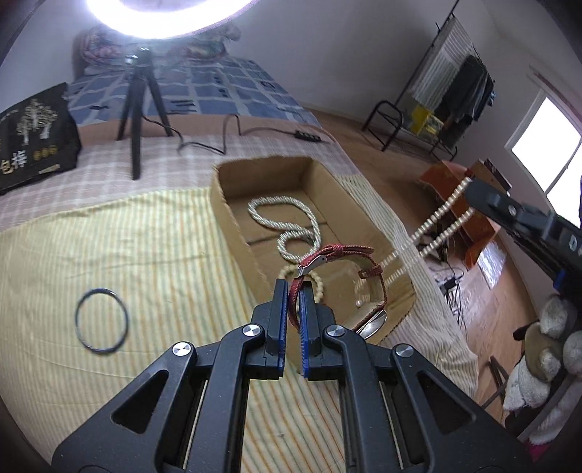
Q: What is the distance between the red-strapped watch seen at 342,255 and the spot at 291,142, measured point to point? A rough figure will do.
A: 42 cm.
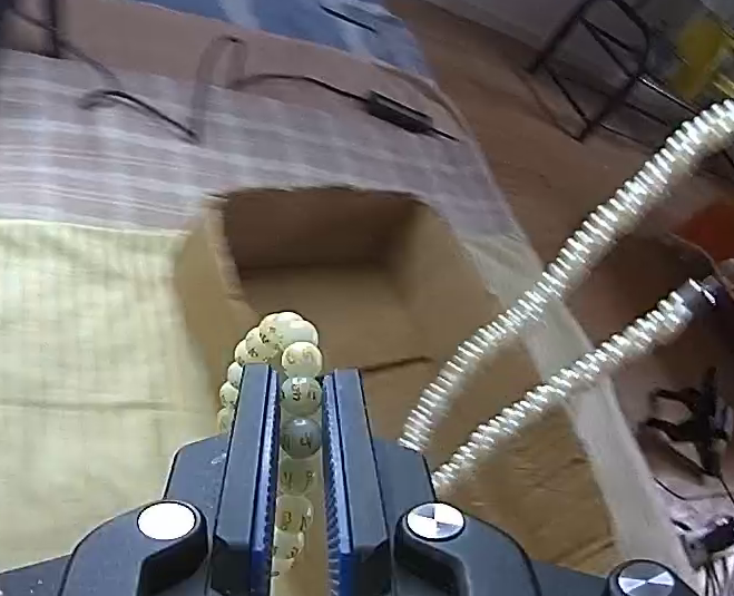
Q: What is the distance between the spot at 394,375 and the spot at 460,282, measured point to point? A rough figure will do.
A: 7 cm.
